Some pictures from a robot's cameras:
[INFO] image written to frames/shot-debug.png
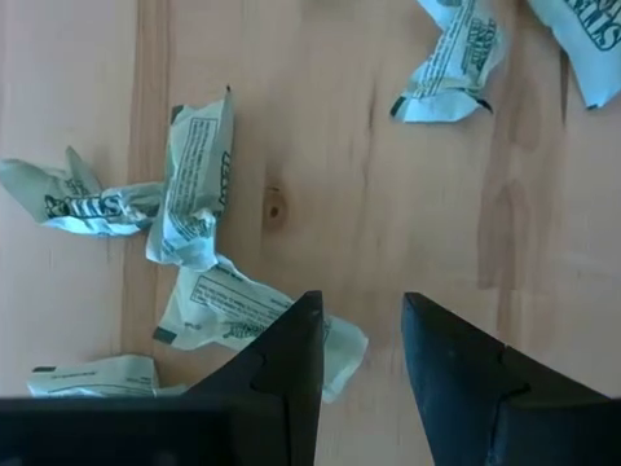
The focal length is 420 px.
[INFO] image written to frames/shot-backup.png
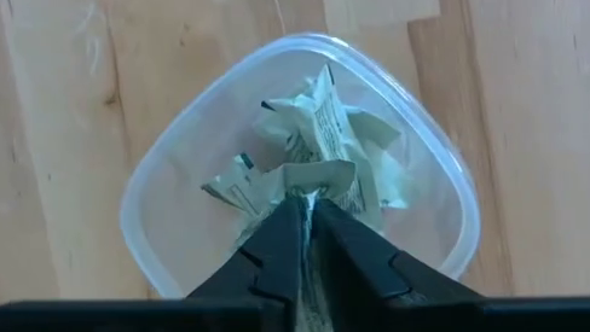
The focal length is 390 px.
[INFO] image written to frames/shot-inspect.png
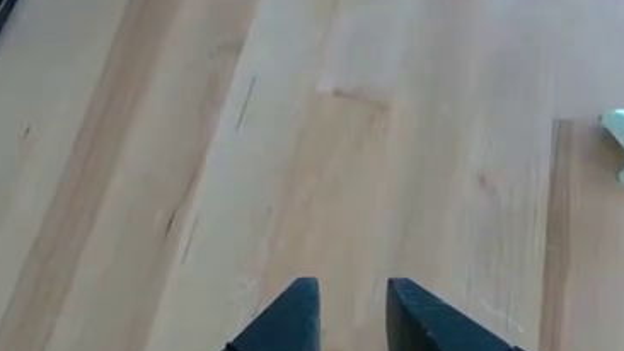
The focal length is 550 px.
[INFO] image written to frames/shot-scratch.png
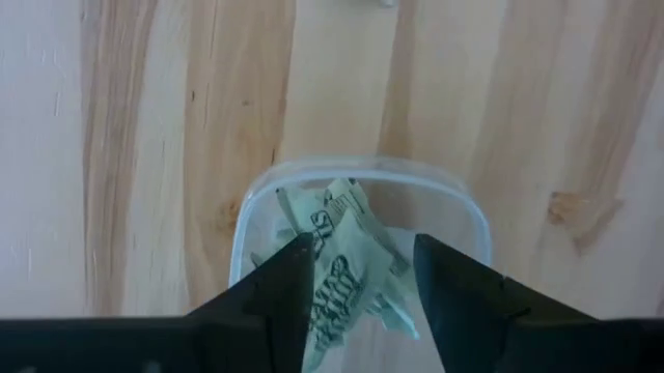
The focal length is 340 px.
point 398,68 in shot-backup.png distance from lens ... 6 inches
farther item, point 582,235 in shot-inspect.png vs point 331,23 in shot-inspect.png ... point 331,23 in shot-inspect.png
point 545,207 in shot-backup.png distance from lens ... 6 inches
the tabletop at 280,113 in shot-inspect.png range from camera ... 12 inches
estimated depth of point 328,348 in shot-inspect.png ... 10 inches
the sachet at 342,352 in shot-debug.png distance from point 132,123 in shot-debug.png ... 4 inches
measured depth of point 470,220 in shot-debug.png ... 5 inches
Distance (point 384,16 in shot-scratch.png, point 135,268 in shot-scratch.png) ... 6 inches
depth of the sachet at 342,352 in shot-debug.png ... 5 inches
